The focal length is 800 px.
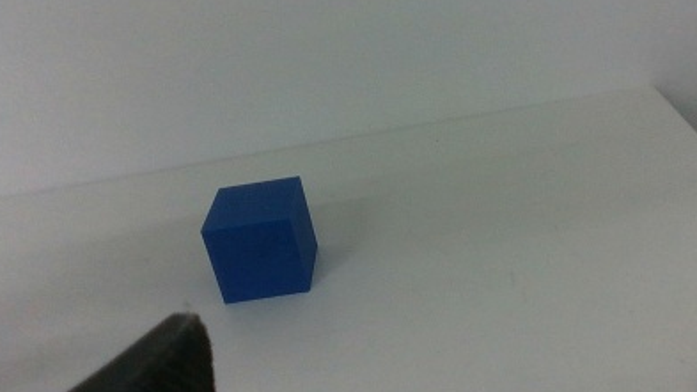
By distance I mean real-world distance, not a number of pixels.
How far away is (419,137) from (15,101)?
0.32 m

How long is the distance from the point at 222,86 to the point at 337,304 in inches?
10.38

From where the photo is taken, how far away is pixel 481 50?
63.4 cm

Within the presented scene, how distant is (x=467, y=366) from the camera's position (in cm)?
39.5

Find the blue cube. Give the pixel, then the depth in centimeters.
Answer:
(259, 240), 45.3 centimeters

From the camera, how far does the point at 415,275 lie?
0.47 meters

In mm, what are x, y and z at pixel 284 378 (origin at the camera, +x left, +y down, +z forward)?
(31, 91, 410)

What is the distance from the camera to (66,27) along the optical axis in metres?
0.63

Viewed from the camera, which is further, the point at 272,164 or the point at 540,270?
the point at 272,164

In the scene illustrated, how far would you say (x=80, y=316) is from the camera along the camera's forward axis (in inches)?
19.67

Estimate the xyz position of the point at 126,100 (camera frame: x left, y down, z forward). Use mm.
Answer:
(177, -77, 660)

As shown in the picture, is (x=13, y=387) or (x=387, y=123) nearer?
(x=13, y=387)

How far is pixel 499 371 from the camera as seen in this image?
0.39m

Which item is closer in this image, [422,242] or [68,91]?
[422,242]

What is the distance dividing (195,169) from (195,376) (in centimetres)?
57.2

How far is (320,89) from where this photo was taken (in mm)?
654

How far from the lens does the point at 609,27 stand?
62.3 centimetres

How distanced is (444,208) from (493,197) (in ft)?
0.11
